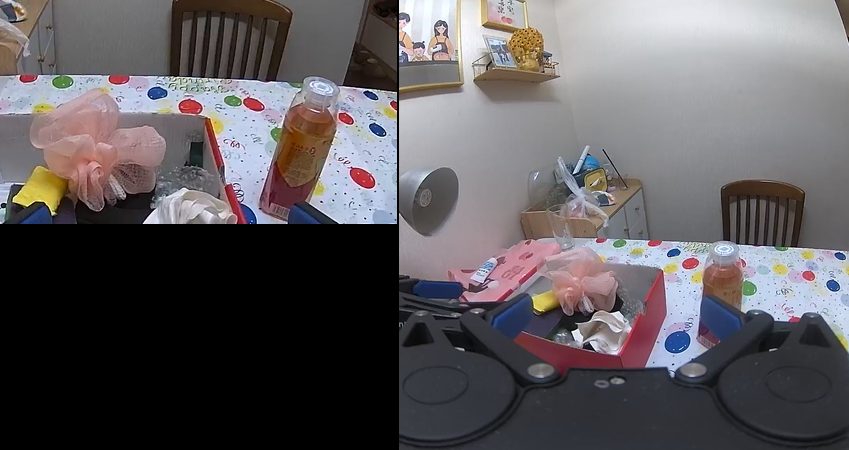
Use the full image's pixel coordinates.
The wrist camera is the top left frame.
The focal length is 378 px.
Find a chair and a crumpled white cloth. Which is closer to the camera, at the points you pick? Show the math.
Chair: at (229, 34), depth ~ 140.3 cm
Crumpled white cloth: at (189, 223), depth ~ 31.4 cm
Comparison: 31.4 < 140.3
Closer: crumpled white cloth
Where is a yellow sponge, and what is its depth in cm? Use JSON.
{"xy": [40, 188], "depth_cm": 34.2}
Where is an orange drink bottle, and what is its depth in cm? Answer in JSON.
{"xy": [302, 152], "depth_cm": 40.5}
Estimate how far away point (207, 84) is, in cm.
75.2
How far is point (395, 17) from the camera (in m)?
2.660
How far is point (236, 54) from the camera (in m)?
1.440
